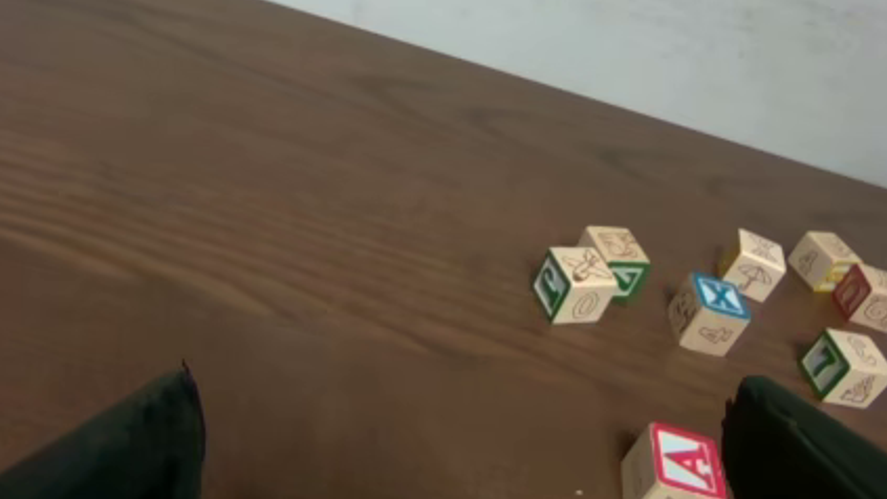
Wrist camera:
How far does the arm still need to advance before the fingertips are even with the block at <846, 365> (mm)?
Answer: 210
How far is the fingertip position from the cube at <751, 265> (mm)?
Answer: 373
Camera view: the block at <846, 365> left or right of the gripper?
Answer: right
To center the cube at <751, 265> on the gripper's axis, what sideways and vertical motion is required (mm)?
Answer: 177 to the right / 167 down
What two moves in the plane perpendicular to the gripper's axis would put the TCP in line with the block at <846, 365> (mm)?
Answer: 205 to the right / 183 down
